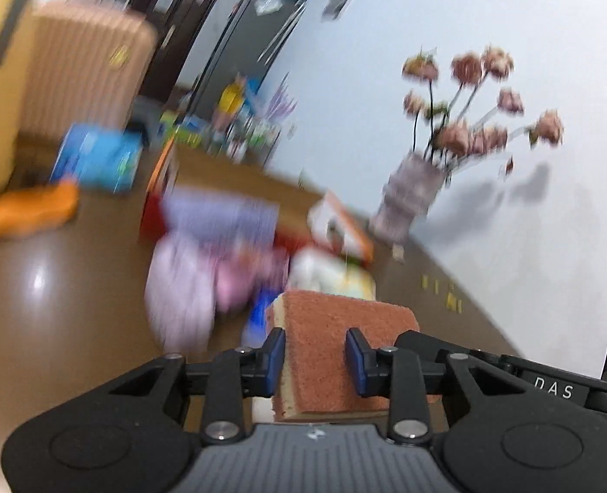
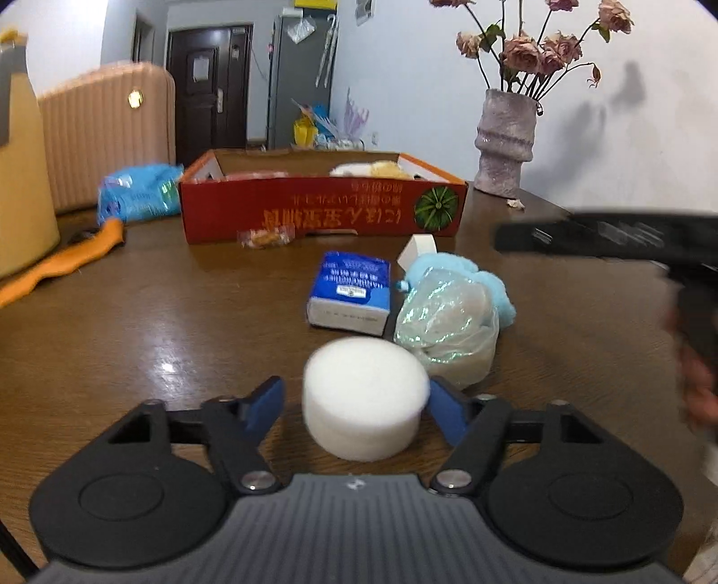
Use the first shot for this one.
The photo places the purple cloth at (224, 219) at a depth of 34.9 cm.
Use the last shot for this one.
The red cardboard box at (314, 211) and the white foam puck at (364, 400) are 25.8 cm apart.
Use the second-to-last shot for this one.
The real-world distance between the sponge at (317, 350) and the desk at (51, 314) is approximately 23.2 cm.
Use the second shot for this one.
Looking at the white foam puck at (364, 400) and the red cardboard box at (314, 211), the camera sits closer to the white foam puck.
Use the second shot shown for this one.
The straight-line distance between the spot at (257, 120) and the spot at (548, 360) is 480.8 cm.
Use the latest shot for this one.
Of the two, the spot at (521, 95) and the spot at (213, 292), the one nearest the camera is the spot at (213, 292).
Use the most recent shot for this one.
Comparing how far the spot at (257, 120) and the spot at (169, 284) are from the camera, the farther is the spot at (257, 120).
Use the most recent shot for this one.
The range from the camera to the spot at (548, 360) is 21.8 cm.
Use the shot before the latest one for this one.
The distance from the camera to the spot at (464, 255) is 84.6 cm.
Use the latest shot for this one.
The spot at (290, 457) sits 14.4 cm from the camera.
